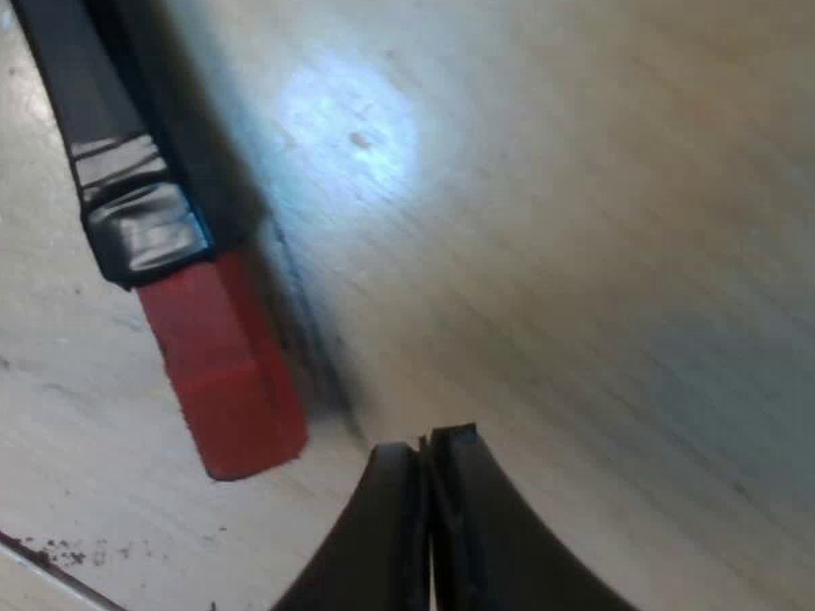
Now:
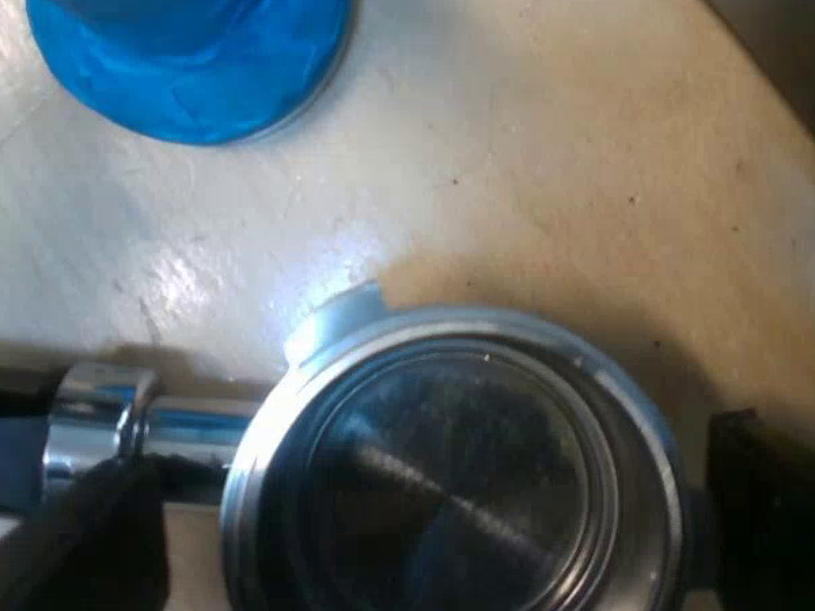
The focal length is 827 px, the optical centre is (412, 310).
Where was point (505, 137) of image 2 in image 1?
out of view
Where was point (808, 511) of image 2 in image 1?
on the gripper
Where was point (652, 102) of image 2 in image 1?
out of view
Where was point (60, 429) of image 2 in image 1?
out of view
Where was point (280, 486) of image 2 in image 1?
out of view
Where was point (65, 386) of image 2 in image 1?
out of view
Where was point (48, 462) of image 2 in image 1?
out of view
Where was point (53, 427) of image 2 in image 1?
out of view
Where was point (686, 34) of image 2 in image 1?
out of view
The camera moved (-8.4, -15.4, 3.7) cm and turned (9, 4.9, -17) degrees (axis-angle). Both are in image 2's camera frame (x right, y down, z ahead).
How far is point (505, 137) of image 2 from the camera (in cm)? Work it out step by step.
Match in image 1: out of view, so can't triangulate
Depth by eye: about 13.9 cm
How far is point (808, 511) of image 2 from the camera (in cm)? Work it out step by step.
Match in image 1: it moves with the camera, so can't triangulate
Depth by eye: about 8.4 cm
